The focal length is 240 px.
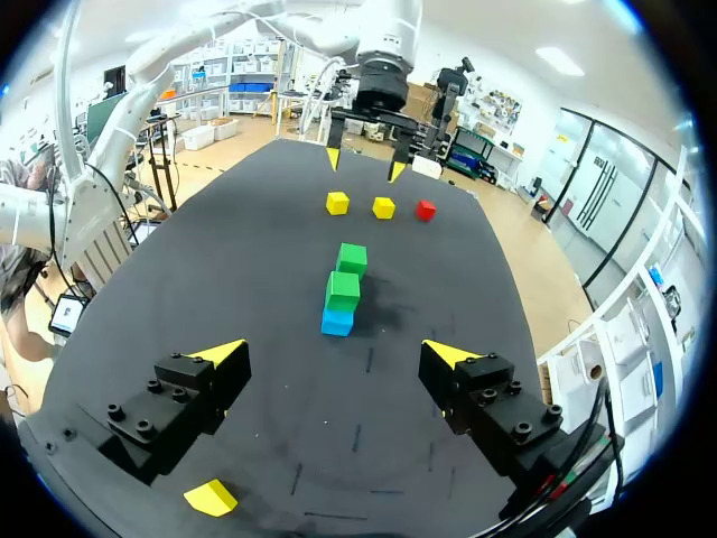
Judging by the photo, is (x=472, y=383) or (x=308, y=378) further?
(x=308, y=378)

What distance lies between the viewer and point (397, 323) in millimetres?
287

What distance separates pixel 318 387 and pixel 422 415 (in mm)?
117

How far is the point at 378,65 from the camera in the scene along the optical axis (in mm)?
261

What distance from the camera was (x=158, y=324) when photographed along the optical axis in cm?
21.1

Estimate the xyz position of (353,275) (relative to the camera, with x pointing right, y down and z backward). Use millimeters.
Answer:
(11, 15, -250)

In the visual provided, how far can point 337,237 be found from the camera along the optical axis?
383mm

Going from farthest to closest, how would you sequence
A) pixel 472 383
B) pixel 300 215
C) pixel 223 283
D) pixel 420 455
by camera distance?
pixel 300 215
pixel 223 283
pixel 420 455
pixel 472 383

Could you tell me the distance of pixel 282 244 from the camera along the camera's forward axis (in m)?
0.347

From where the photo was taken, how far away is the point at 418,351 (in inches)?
10.32

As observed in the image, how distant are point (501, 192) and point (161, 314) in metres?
4.414

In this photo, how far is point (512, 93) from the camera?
8.154 feet

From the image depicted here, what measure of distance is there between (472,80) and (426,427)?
180.08 inches

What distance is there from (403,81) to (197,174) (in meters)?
2.261

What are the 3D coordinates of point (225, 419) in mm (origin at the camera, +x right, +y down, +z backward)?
(-111, 150, -166)

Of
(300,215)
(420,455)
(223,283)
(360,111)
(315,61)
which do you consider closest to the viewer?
(420,455)

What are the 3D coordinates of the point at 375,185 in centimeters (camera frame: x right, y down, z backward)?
(7.9, -18.1, -54.7)

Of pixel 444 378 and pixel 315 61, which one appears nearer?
pixel 444 378

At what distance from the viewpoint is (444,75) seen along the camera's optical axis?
1689mm

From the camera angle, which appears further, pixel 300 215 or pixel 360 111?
pixel 300 215

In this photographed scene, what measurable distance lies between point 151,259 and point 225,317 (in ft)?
0.550

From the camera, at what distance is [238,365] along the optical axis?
0.092 meters

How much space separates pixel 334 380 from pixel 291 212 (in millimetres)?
291
